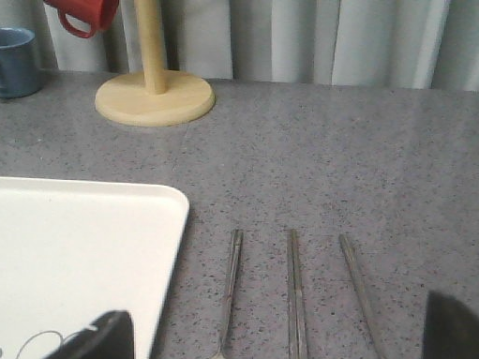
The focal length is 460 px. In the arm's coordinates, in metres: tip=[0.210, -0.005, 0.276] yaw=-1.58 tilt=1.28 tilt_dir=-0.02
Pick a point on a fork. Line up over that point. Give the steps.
Fork: pixel (219, 355)
Spot straight below the gripper: below the image
Gap right in the image: about -0.039 m
Gap up in the image: about 0.112 m
Image right, in the arm's axes = (cos(yaw), sin(yaw)) = (cos(-1.58), sin(-1.58)) = (-0.009, -1.000)
Image up, in the arm's axes = (-sin(yaw), cos(yaw)) = (1.000, -0.009)
Move = gap right * image right + gap up * image up = -0.039 * (-0.009, -1.000) + 0.112 * (1.000, -0.009) = (0.112, 0.038) m
Goal = tip + move = (0.210, -0.005) + (0.112, 0.038) = (0.322, 0.033) m
Distance to move = sqrt(0.112^2 + 0.038^2) = 0.118 m
Lined up to begin with (within 0.02 m)? 0.118 >= 0.02, so no
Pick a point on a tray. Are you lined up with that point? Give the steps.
Tray: pixel (62, 253)
Spot straight below the gripper: below the image
Gap right in the image: about -0.174 m
Gap up in the image: about 0.206 m
Image right, in the arm's axes = (cos(yaw), sin(yaw)) = (cos(-1.58), sin(-1.58)) = (-0.009, -1.000)
Image up, in the arm's axes = (-sin(yaw), cos(yaw)) = (1.000, -0.009)
Move = gap right * image right + gap up * image up = -0.174 * (-0.009, -1.000) + 0.206 * (1.000, -0.009) = (0.208, 0.172) m
Goal = tip + move = (0.210, -0.005) + (0.208, 0.172) = (0.418, 0.167) m
Distance to move = sqrt(0.208^2 + 0.172^2) = 0.270 m
Lined up (within 0.02 m)? 0.270 >= 0.02, so no
